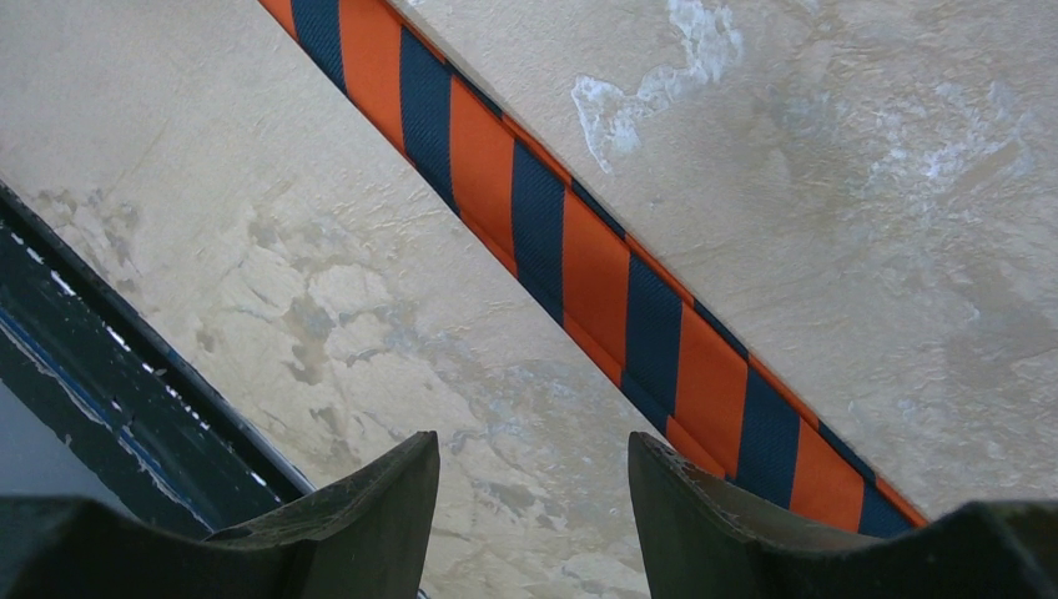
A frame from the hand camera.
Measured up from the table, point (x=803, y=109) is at 0.0 inches.
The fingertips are 2.9 inches off the table.
